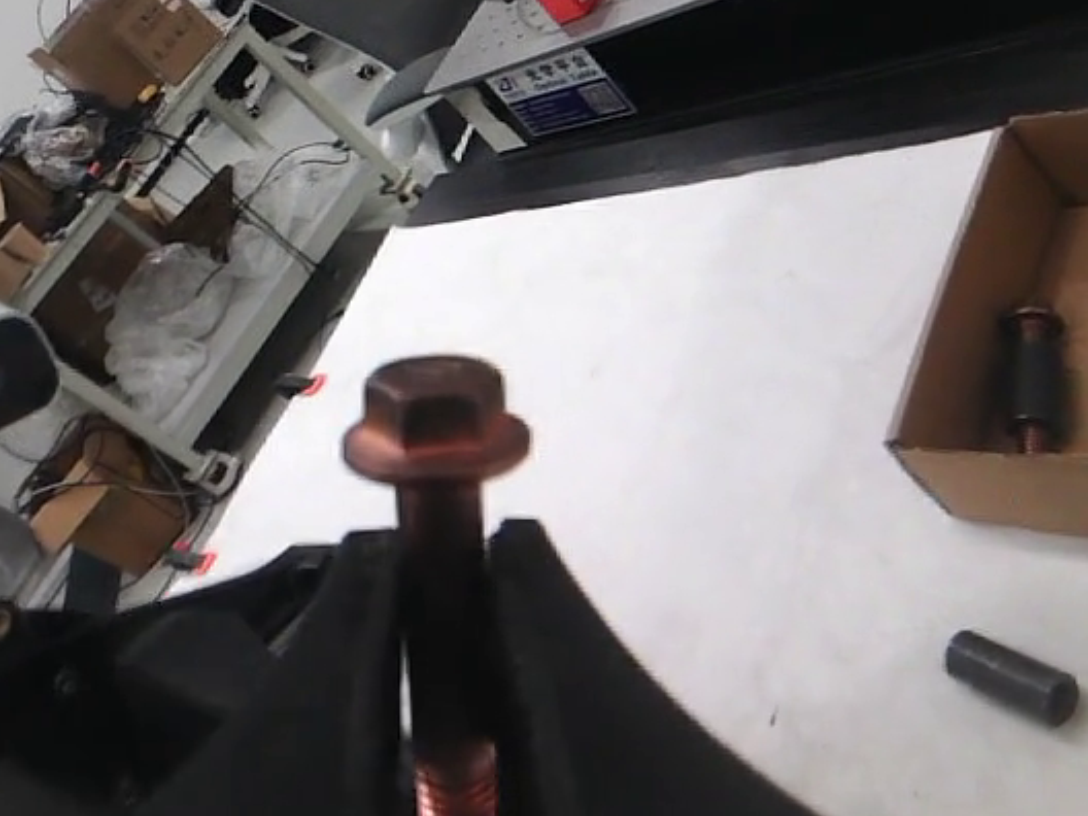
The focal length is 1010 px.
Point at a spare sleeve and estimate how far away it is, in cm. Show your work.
Position in the image: (1010, 672)
Endpoints: (999, 703), (1022, 655)
Span in the image = sqrt((1022 - 999)**2 + (703 - 655)**2) = 53 px
Physical span ~ 1.6 cm
Distance from the camera = focal length * physical span / span in the image = 1010 * 1.6 / 53 = 30.5 cm
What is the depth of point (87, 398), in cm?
218.8
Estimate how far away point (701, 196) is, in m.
0.593
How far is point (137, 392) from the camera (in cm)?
234.3
